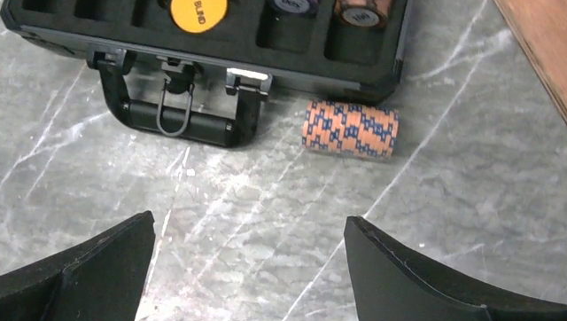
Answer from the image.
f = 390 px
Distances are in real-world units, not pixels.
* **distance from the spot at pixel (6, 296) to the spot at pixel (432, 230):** 302 mm
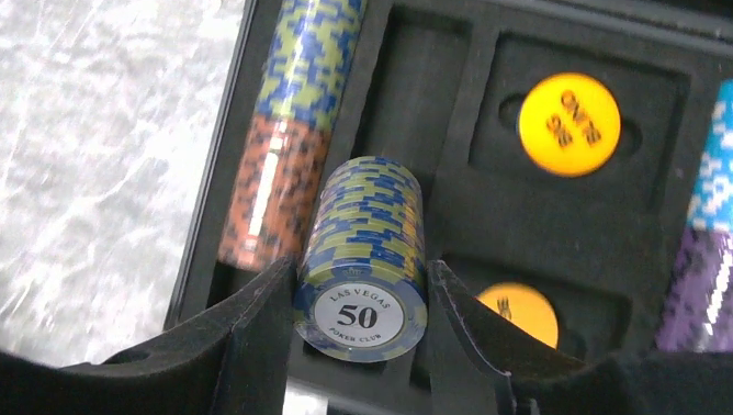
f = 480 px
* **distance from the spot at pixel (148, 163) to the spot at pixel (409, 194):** 190 mm
